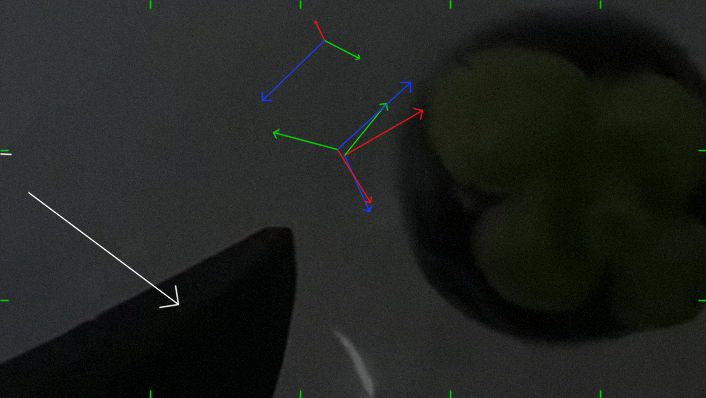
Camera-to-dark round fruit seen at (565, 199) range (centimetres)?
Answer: 12.8
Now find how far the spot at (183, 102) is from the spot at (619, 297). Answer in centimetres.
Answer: 12.4
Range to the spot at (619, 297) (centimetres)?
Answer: 13.1
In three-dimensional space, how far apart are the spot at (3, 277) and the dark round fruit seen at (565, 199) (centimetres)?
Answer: 16.5
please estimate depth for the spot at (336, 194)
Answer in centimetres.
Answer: 20.3
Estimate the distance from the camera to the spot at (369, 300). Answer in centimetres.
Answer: 21.3
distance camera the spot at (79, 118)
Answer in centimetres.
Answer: 20.4
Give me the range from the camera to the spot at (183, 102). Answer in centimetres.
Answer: 19.9
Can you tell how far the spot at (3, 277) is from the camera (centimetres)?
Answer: 22.2
